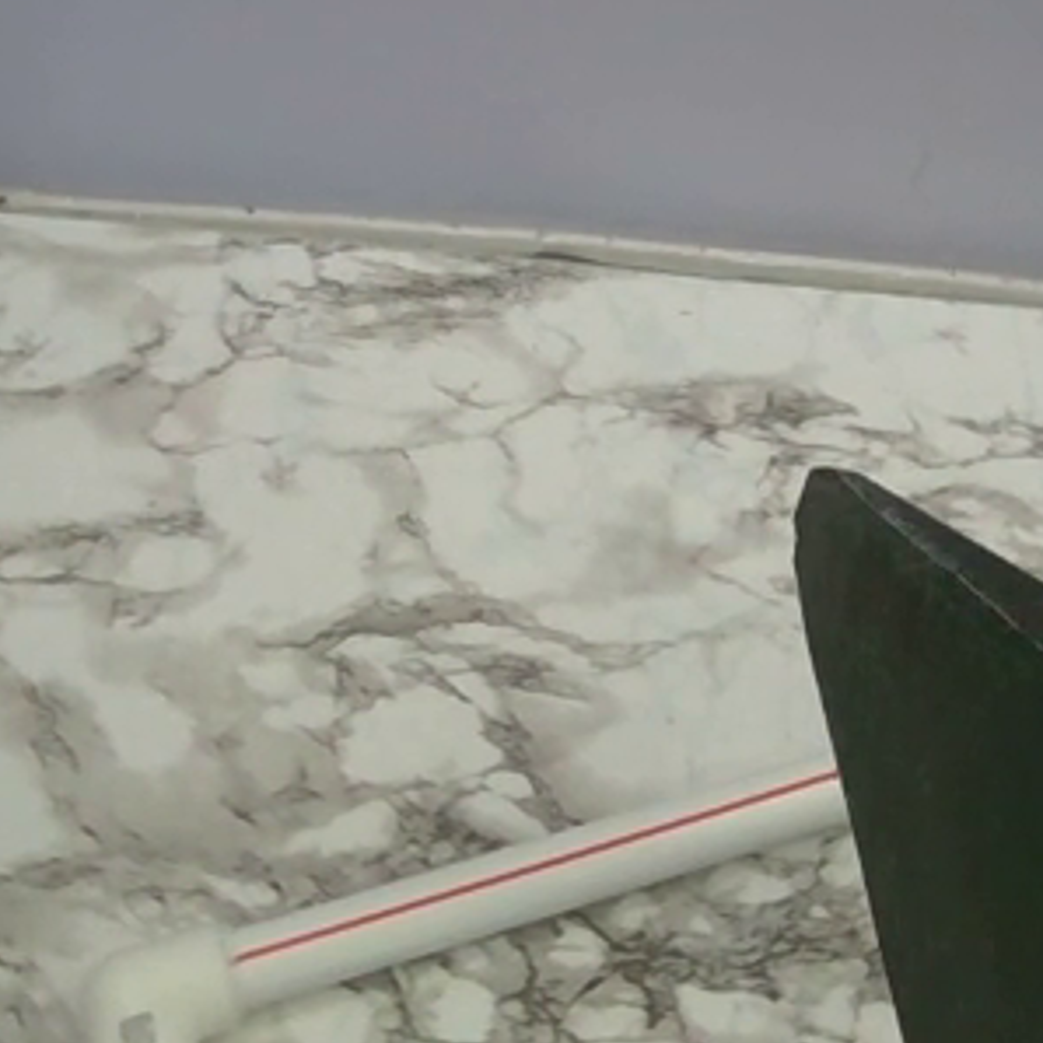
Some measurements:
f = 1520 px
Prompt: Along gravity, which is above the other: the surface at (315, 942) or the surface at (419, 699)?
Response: the surface at (315, 942)

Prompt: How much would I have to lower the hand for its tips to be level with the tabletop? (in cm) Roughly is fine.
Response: 40 cm

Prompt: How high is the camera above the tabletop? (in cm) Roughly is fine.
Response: 52 cm

